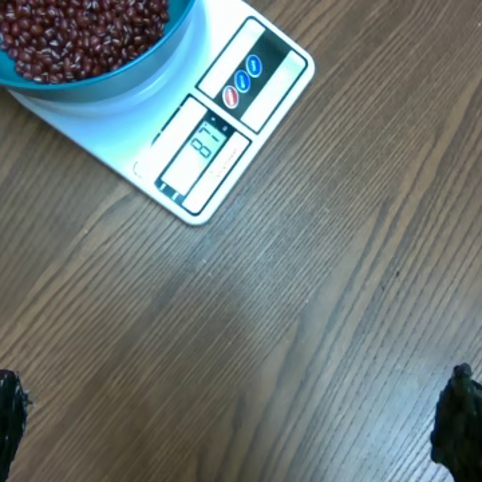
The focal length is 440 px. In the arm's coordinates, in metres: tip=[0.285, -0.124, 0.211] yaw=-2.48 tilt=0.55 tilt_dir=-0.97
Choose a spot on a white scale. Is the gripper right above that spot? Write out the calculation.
White scale: at (180, 131)
Going straight down, the gripper lands at: (223, 318)
Offset right in the picture ≈ -0.032 m
Offset up in the picture ≈ 0.128 m
Picture right, in the arm's axes = (cos(yaw), sin(yaw)) = (cos(-2.48), sin(-2.48)) = (-0.789, -0.614)
Picture up, in the arm's axes = (-sin(yaw), cos(yaw)) = (0.614, -0.789)
Move = offset right * picture right + offset up * picture up = -0.032 * (-0.789, -0.614) + 0.128 * (0.614, -0.789) = (0.104, -0.081) m
Goal = tip + move = (0.285, -0.124) + (0.104, -0.081) = (0.389, -0.205) m
Distance to move = sqrt(0.104^2 + (-0.081)^2) = 0.132 m
Lined up (within 0.02 m)? 0.132 >= 0.02, so no
